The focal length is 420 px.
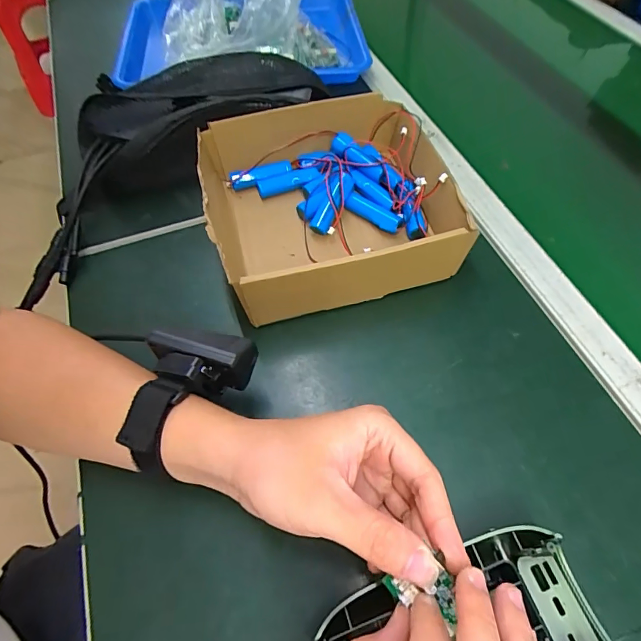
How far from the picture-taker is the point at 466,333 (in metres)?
0.36

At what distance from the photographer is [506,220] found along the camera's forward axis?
42.6 centimetres

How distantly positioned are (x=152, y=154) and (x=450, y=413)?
39.1cm

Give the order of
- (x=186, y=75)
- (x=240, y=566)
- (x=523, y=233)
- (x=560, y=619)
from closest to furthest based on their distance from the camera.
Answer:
(x=560, y=619) → (x=240, y=566) → (x=523, y=233) → (x=186, y=75)

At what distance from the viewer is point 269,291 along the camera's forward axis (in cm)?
32.6

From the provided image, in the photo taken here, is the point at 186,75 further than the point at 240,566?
Yes

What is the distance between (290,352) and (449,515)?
19.5 centimetres

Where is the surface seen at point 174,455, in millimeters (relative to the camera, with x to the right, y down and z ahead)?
(-85, 79, 252)

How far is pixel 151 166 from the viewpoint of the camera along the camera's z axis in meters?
0.45

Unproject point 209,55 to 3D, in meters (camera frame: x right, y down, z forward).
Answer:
(-0.138, -0.335, 0.530)

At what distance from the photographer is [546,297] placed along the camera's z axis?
0.37m

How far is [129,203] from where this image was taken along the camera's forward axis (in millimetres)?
458

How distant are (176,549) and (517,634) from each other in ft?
0.71

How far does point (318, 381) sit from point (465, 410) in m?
0.12

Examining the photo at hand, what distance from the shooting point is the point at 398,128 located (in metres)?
0.46

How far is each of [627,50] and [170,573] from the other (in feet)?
3.41

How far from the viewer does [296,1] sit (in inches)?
20.23

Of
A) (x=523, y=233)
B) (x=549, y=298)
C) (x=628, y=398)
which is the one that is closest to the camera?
(x=628, y=398)

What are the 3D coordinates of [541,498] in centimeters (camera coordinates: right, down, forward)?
(15.5, 12.4, 28.3)

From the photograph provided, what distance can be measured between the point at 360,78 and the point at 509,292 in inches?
14.89

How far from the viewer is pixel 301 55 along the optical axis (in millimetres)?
563

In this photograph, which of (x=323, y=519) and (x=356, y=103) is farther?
(x=356, y=103)

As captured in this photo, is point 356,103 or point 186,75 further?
point 186,75
